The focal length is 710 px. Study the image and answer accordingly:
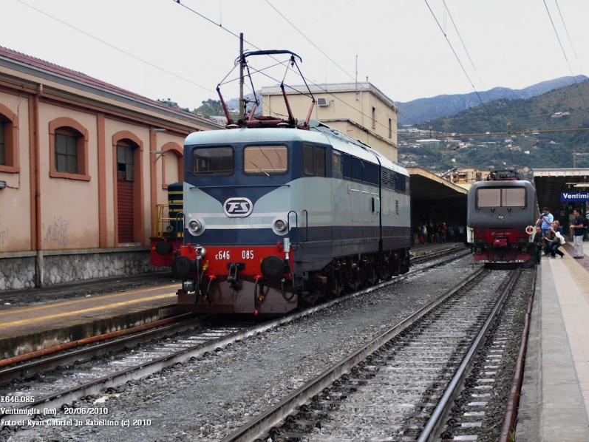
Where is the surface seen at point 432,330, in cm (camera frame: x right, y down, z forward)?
(222, 175, 1132)

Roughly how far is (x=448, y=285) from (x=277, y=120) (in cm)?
839

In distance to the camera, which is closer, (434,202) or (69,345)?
(69,345)

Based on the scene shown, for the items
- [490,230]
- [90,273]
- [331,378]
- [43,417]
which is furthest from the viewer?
[490,230]

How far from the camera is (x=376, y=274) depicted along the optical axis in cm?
1866

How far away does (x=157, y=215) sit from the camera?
21029 mm

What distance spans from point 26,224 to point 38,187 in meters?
0.98

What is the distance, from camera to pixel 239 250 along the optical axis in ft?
38.7

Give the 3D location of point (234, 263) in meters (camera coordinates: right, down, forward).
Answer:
(-1.00, 0.71, 11.75)

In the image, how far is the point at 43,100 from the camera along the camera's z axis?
17544 mm

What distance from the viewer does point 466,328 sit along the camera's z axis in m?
11.5

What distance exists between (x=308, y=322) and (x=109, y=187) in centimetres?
1035

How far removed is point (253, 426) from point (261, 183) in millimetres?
6739

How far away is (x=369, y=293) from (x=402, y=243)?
3.68 metres

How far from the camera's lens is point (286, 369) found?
8.16 metres

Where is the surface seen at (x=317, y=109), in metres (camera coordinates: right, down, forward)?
(1.68, -8.16, 51.78)

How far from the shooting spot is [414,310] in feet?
44.2

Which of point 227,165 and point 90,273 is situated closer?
point 227,165

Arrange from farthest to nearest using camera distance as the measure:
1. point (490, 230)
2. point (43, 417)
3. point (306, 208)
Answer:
1. point (490, 230)
2. point (306, 208)
3. point (43, 417)

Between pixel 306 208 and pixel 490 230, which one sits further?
pixel 490 230

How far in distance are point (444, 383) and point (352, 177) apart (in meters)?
7.46

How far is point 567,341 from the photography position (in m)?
8.42

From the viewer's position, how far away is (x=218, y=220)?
39.6 ft
